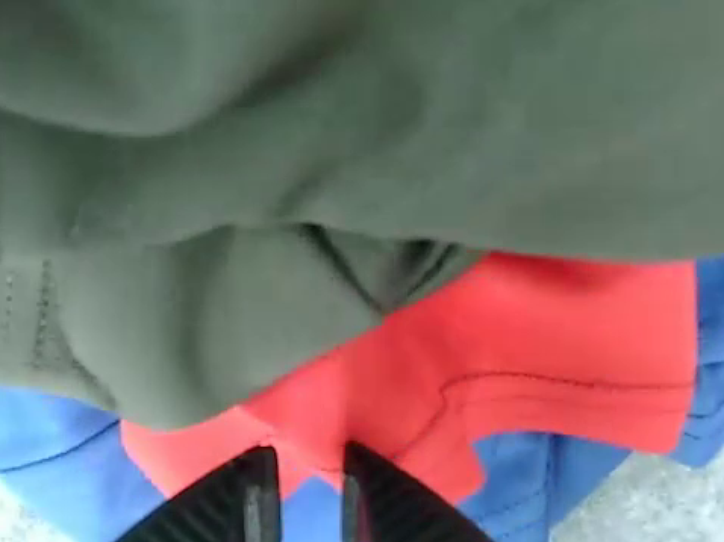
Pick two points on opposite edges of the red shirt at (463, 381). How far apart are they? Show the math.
Actual size ≈ 12.3 cm
Opposite edges: (134, 461), (696, 325)
Size in pixels = √((696 - 134)² + (461 - 325)²) = 578 px
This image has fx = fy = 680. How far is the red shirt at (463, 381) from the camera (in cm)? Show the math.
Distance from the camera = focal length × actual size / size in pixels = 680 × 12.3 / 578 = 14.5 cm
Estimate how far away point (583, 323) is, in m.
0.134
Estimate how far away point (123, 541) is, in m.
0.101
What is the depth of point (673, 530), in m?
0.207
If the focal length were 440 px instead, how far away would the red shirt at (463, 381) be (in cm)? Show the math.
Distance from the camera = focal length × actual size / size in pixels = 440 × 12.3 / 578 = 9.4 cm
